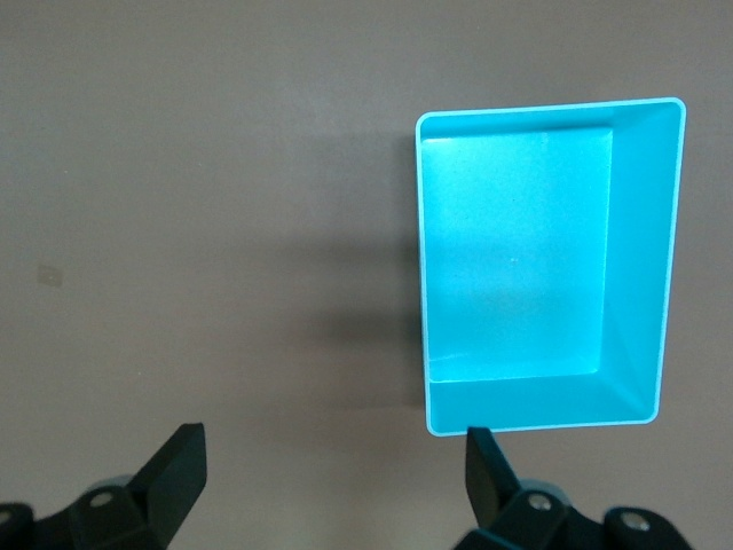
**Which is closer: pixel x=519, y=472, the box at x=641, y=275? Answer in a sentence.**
Depth-wise, of pixel x=519, y=472 and the box at x=641, y=275, the nearer is the box at x=641, y=275.

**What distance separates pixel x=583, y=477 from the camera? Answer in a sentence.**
The image puts pixel x=583, y=477 at a depth of 22.9 in.

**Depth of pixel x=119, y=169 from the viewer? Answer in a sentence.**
From the lens, pixel x=119, y=169 is about 19.5 in away.

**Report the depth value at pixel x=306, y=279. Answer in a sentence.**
The range from the camera to pixel x=306, y=279 is 20.6 in.

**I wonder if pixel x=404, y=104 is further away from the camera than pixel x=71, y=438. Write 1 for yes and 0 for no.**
0

